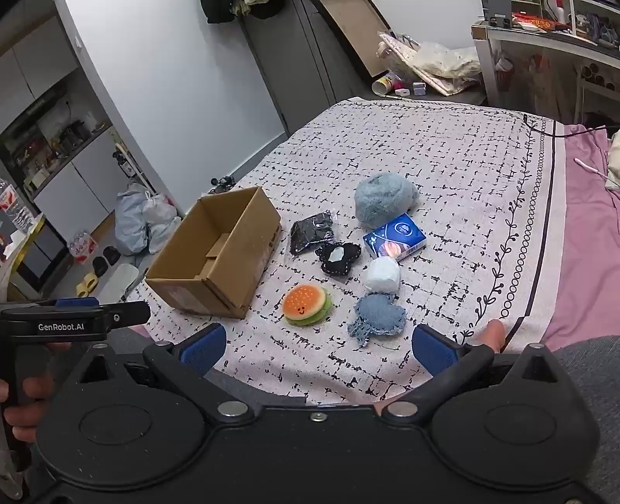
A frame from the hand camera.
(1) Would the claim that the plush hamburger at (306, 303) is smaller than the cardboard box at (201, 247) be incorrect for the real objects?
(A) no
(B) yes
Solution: (A) no
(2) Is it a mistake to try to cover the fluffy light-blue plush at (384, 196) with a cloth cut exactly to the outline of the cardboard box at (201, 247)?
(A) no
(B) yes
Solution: (A) no
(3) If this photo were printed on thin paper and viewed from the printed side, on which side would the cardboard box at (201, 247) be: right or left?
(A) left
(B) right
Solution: (A) left
